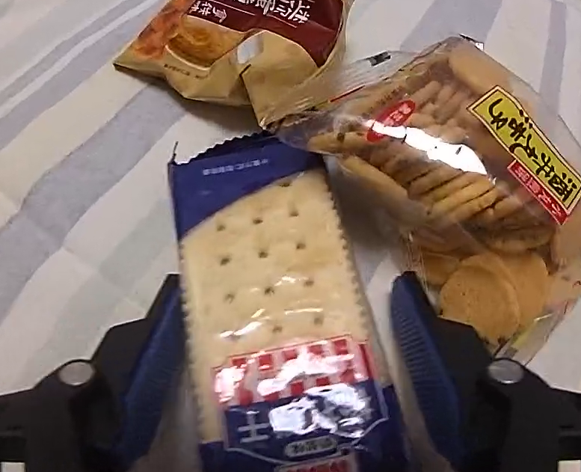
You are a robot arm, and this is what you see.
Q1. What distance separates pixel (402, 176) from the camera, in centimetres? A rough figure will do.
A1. About 11 cm

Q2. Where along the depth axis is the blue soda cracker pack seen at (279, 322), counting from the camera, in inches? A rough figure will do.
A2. About 4 in

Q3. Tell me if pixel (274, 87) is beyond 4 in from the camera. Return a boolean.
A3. True

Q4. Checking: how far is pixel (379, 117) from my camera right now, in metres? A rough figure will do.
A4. About 0.11 m

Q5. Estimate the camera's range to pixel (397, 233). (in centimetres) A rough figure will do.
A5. About 13 cm

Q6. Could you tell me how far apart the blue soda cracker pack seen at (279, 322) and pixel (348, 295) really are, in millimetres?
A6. About 18 mm

